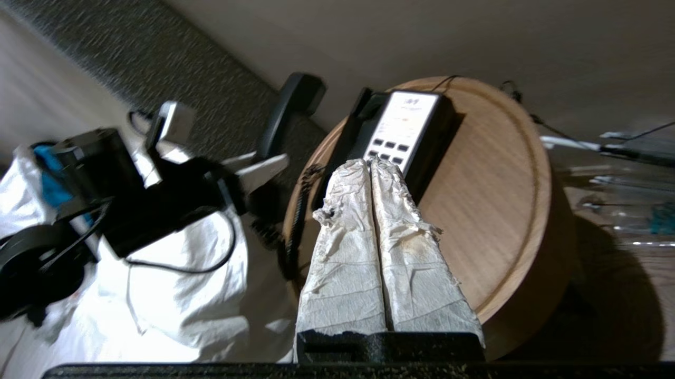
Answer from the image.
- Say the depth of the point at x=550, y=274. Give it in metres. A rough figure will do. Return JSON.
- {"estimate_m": 0.37}
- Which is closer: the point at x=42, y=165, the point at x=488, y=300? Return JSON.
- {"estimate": "point at x=488, y=300"}
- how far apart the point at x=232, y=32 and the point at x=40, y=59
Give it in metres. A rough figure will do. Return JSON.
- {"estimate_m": 0.33}
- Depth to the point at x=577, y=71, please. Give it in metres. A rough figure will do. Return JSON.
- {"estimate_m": 0.54}
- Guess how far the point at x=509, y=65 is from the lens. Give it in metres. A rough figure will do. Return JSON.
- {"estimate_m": 0.57}
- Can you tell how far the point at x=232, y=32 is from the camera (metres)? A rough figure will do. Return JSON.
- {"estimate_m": 0.67}
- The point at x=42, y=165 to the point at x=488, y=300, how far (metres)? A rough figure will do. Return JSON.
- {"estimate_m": 1.37}
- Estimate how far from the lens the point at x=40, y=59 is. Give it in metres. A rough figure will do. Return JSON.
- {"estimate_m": 0.59}
